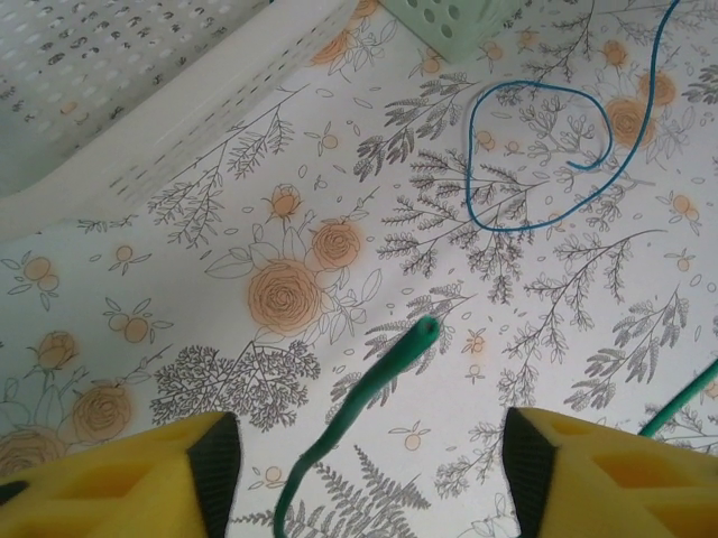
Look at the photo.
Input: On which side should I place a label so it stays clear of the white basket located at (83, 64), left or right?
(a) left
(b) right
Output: (b) right
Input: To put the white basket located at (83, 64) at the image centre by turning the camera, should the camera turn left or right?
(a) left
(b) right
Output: (a) left
